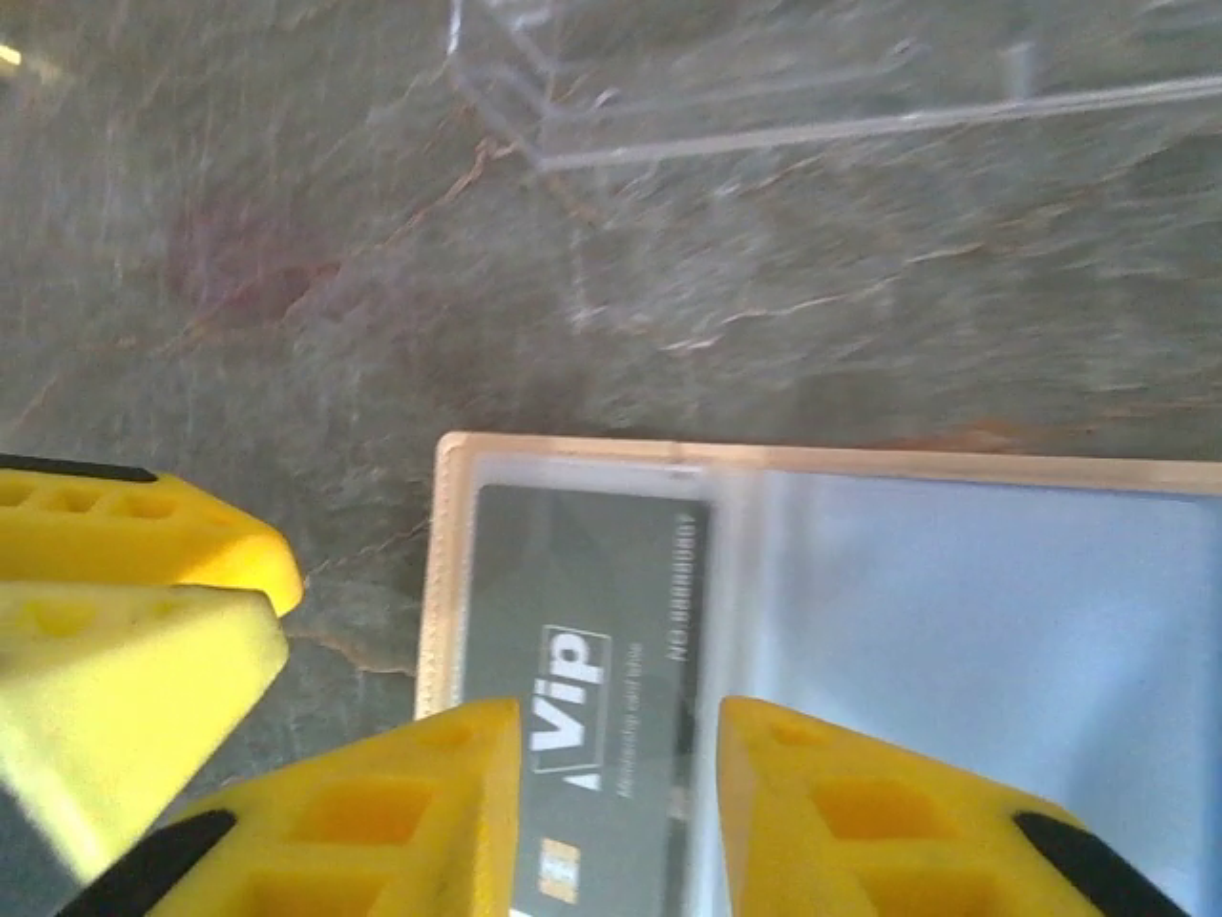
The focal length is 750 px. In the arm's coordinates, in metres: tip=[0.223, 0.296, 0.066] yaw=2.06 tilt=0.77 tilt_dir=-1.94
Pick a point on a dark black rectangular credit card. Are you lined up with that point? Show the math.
Dark black rectangular credit card: at (587, 581)
Going straight down, the gripper lands at: (760, 674)
Error right in the image ≈ -0.037 m
Error up in the image ≈ 0.015 m
Image right, in the arm's axes = (cos(yaw), sin(yaw)) = (cos(2.06), sin(2.06)) = (-0.470, 0.883)
Image up, in the arm's axes = (-sin(yaw), cos(yaw)) = (-0.883, -0.470)
Move = error right · image right + error up · image up = -0.037 · (-0.470, 0.883) + 0.015 · (-0.883, -0.470) = (0.004, -0.040) m
Target = tip + move = (0.223, 0.296) + (0.004, -0.040) = (0.227, 0.256) m
Distance to move = √(0.004² + (-0.040)²) = 0.040 m
Lined up (within 0.02 m)? 0.040 ≥ 0.02, so no
